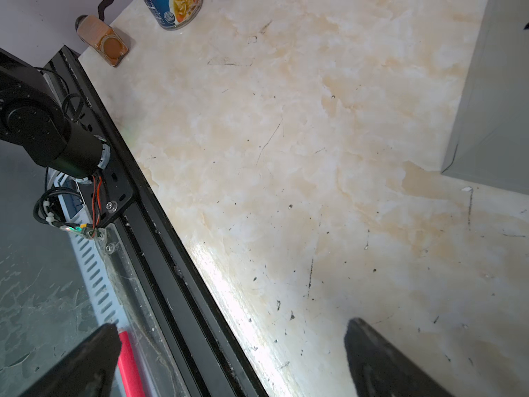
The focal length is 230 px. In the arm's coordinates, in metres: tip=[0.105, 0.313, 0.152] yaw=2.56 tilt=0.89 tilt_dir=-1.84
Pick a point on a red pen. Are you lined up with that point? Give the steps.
Red pen: pixel (132, 373)
Where the gripper would land, going straight down: (281, 309)
Offset right in the image ~ -0.150 m
Offset up in the image ~ -0.057 m
Image right, in the arm's axes = (cos(yaw), sin(yaw)) = (cos(2.56), sin(2.56)) = (-0.836, 0.549)
Image up, in the arm's axes = (-sin(yaw), cos(yaw)) = (-0.549, -0.836)
Move = offset right * image right + offset up * image up = -0.150 * (-0.836, 0.549) + (-0.057) * (-0.549, -0.836) = (0.157, -0.035) m
Goal = tip + move = (0.105, 0.313) + (0.157, -0.035) = (0.262, 0.278) m
Length of the move = sqrt(0.157**2 + (-0.035)**2) = 0.161 m
Lined up (within 0.02 m)? 0.161 >= 0.02, so no
